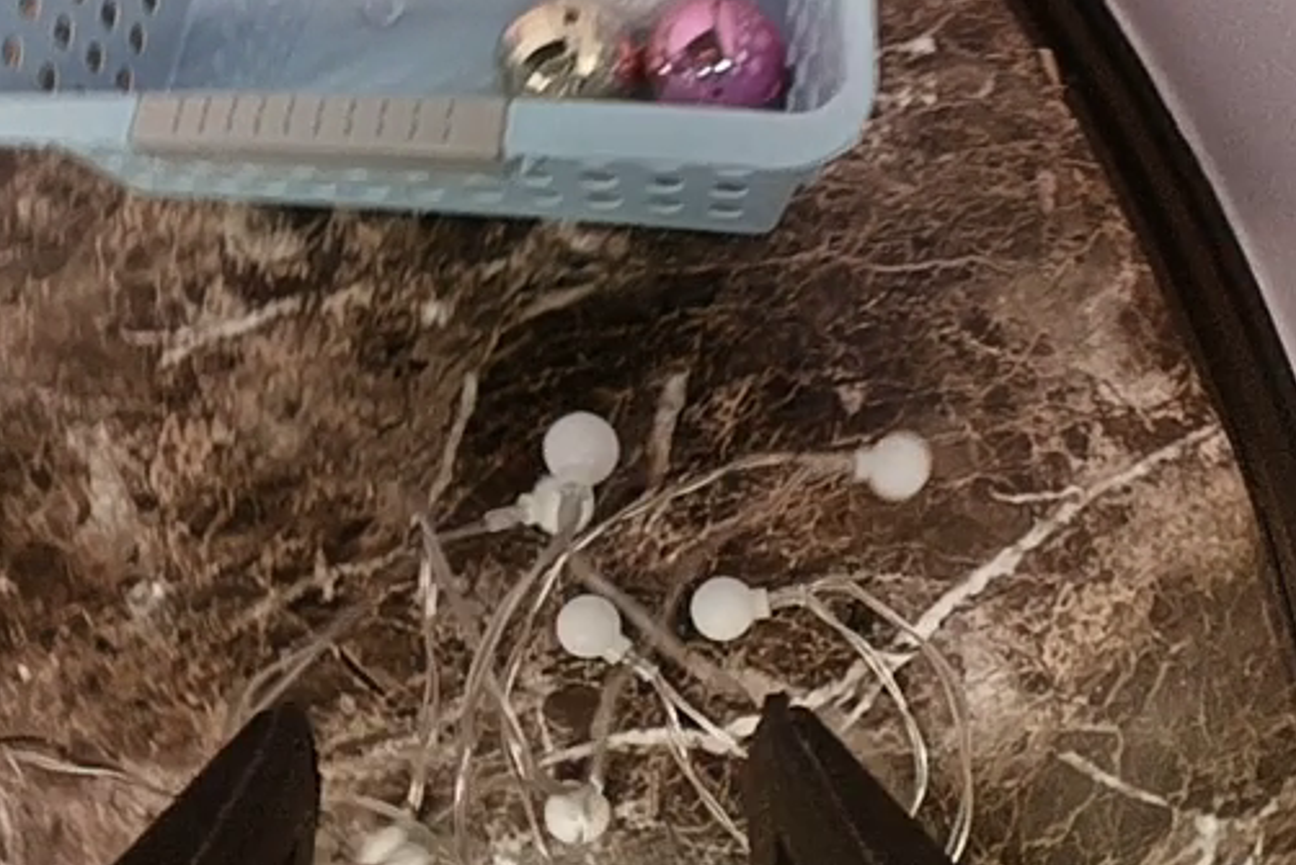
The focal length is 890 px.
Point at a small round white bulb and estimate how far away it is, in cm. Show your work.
Location: (579, 447)
Edges: (543, 447), (618, 447)
Apparent size = 618 - 543 = 75 px
Real size ≈ 1.9 cm
Distance from the camera = focal length · real size / apparent size = 890 · 1.9 / 75 = 22.5 cm
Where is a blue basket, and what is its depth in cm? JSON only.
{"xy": [153, 34], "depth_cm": 25.4}
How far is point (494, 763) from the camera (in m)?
0.205
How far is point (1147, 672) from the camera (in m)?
0.182
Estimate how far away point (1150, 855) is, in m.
0.168
